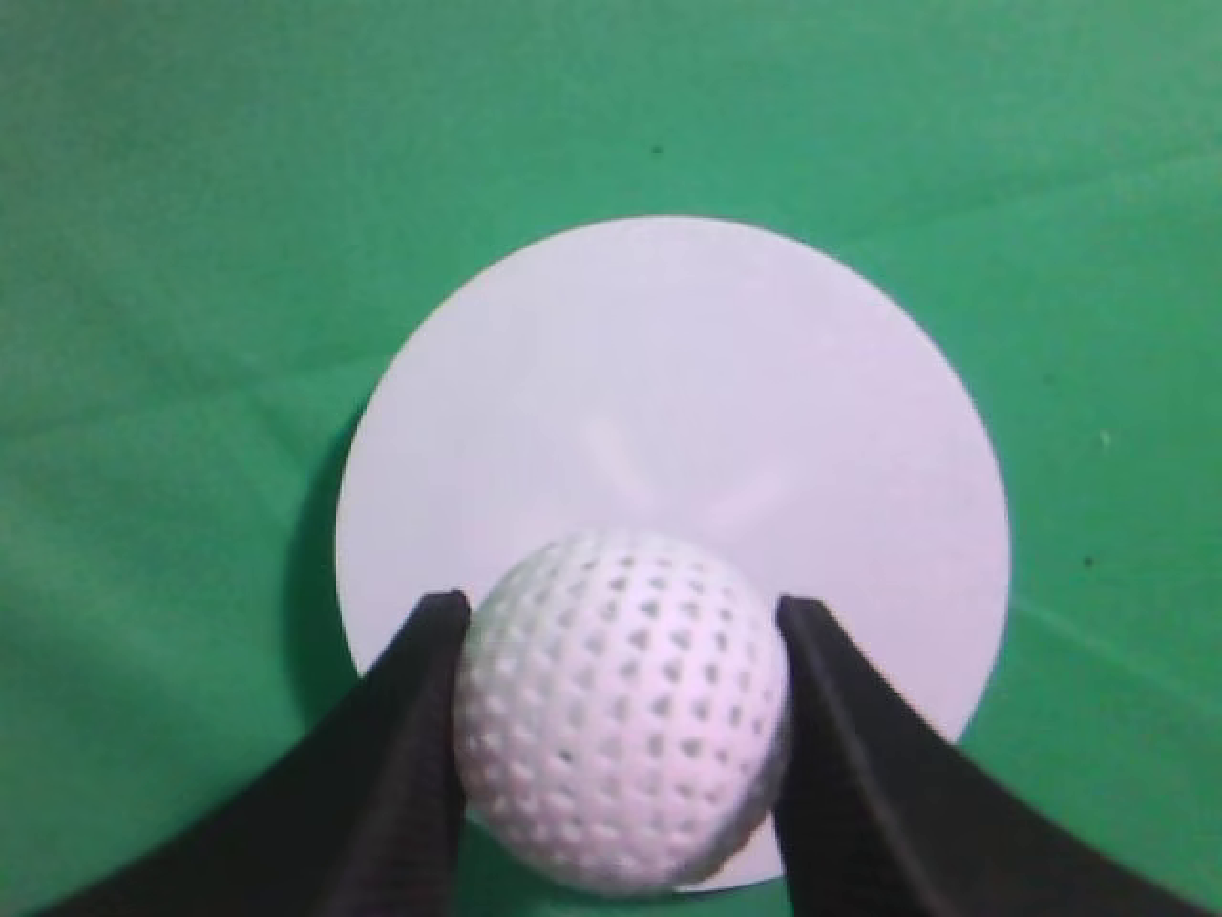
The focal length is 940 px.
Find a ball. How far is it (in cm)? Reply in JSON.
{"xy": [621, 734], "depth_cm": 9.2}
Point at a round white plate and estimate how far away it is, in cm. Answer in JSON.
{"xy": [697, 381], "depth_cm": 17.1}
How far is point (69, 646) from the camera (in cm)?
19.6
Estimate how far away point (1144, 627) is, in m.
0.165
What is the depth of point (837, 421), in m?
0.169
